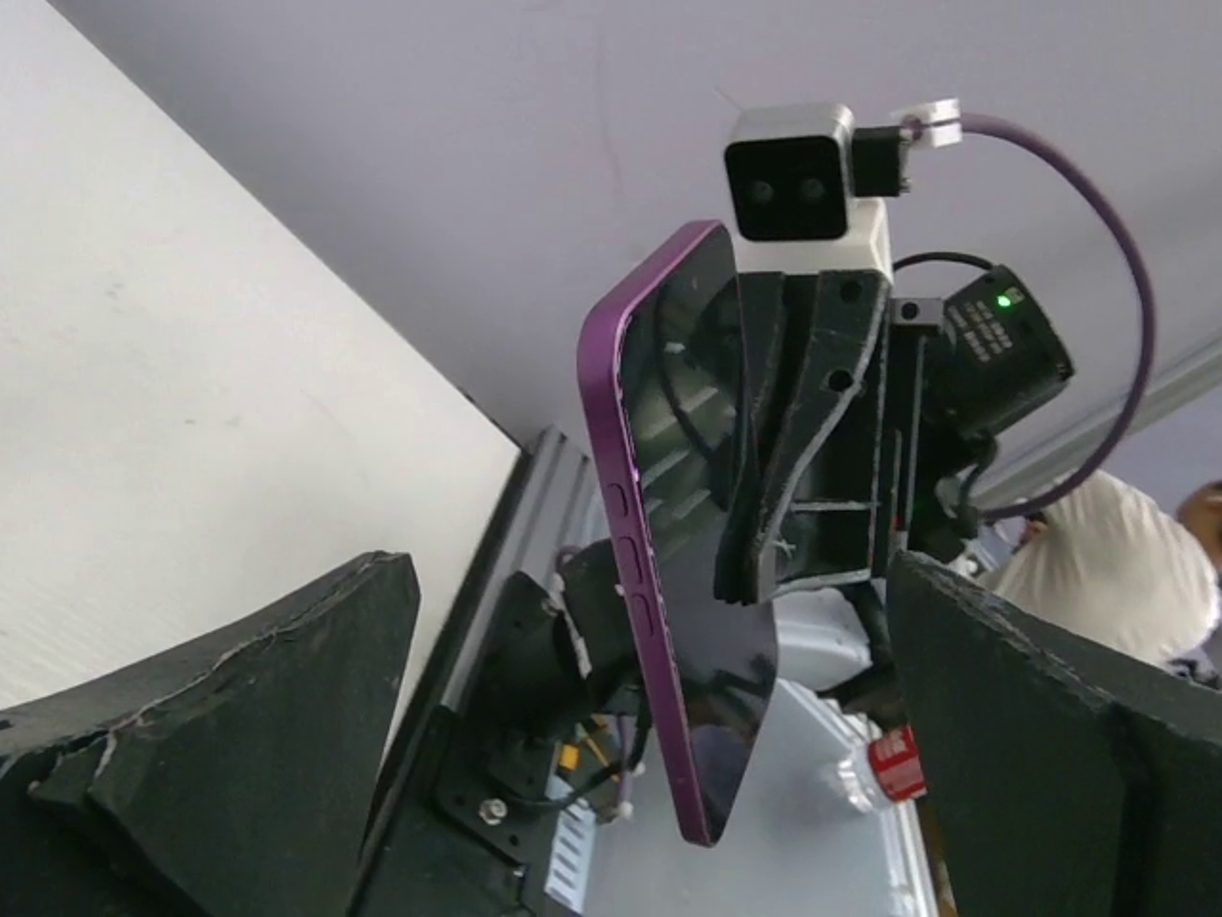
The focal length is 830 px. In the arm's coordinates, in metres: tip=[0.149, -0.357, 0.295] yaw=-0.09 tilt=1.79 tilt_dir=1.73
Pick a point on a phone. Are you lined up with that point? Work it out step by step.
Phone: at (676, 554)
Where the gripper would land if lowered straight down: below the image
Gap right in the image ≈ 0.018 m
Gap up in the image ≈ 0.030 m
Image right, in the arm's axes = (cos(yaw), sin(yaw)) = (cos(-0.09), sin(-0.09)) = (0.996, -0.090)
Image up, in the arm's axes = (-sin(yaw), cos(yaw)) = (0.090, 0.996)
Move = gap right × image right + gap up × image up = 0.018 × (0.996, -0.090) + 0.030 × (0.090, 0.996) = (0.021, 0.028) m
Target = tip + move = (0.149, -0.357) + (0.021, 0.028) = (0.170, -0.329) m
Distance to move = √(0.021² + 0.028²) = 0.035 m
Lined up (within 0.02 m)? 0.035 ≥ 0.02, so no
